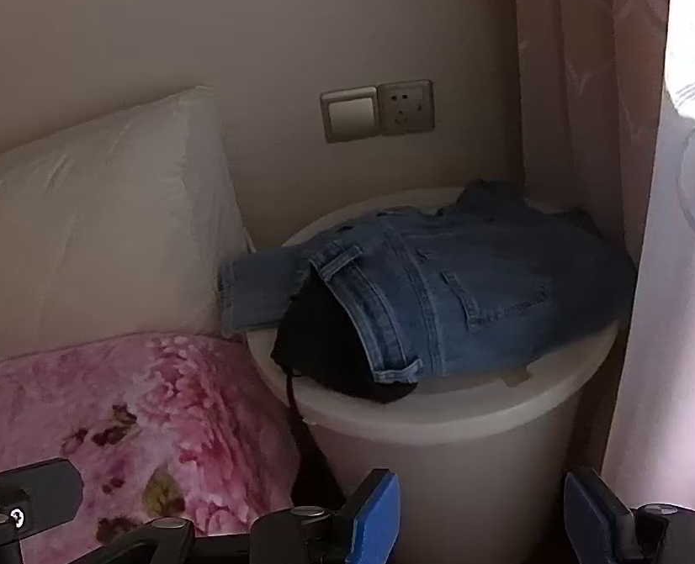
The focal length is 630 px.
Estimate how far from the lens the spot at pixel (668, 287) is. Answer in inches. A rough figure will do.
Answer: 17
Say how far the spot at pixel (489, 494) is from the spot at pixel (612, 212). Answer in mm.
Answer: 397
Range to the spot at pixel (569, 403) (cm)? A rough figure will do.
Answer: 69
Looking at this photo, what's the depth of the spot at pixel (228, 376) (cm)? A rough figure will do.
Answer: 87
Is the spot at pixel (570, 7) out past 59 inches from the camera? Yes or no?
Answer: no
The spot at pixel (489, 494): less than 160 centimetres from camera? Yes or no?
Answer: yes
